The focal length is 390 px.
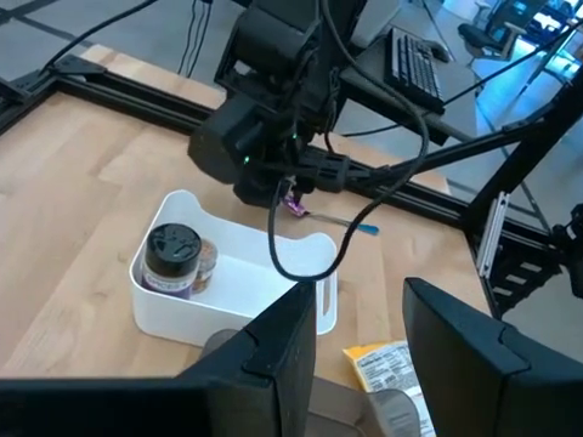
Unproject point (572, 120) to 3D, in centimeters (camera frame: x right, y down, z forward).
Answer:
(42.0, -14.6, 55.5)

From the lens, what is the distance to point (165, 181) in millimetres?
554

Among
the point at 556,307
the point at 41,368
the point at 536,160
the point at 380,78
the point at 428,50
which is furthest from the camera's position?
the point at 556,307

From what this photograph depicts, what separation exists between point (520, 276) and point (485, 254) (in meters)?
0.189

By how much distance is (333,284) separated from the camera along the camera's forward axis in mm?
414

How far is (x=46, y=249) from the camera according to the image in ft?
1.394

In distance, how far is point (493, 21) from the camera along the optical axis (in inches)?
172.87

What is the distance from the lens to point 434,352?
8.1 centimetres

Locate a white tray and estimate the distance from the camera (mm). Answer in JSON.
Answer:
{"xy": [171, 308], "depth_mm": 353}

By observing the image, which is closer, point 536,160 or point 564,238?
point 536,160

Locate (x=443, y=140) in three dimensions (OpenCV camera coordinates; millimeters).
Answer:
(356, -183, 896)

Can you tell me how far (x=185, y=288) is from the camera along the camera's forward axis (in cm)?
35.9

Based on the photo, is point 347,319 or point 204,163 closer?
point 204,163

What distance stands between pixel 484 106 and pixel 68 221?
4256 millimetres

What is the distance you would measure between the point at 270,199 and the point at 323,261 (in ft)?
0.313

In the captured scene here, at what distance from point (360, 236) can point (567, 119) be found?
35.7 centimetres

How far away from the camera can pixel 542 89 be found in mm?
4610

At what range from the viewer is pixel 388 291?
0.545 meters
